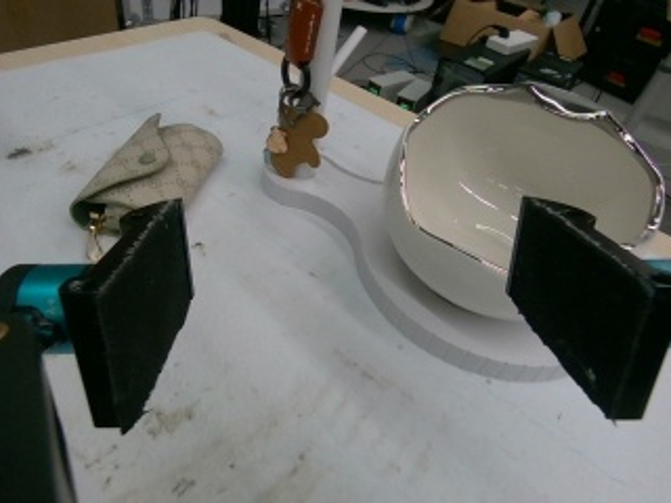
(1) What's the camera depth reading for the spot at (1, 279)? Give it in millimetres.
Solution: 79 mm
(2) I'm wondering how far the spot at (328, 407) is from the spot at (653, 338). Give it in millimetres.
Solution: 166 mm
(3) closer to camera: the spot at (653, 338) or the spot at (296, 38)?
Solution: the spot at (653, 338)
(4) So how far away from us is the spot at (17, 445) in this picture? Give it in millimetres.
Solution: 47 mm
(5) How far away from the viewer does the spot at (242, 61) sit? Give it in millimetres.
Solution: 502 mm
